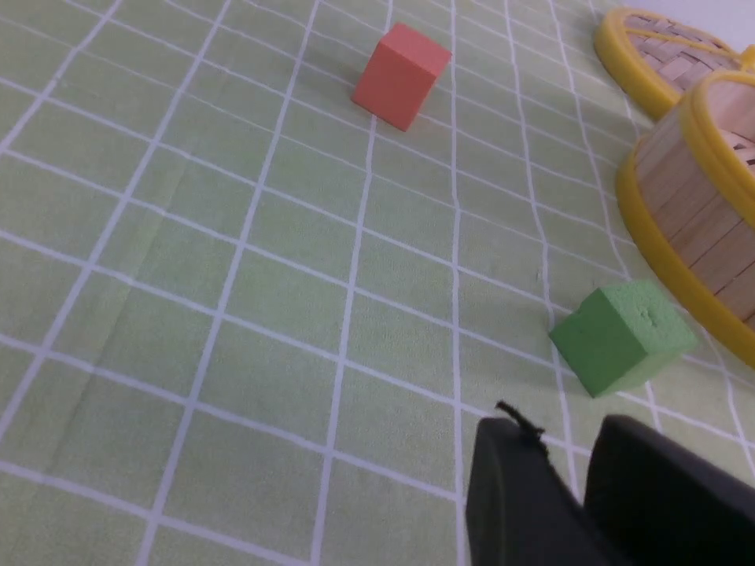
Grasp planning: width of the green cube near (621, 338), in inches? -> About 2.0 in.
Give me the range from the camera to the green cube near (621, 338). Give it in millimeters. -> About 298 mm.
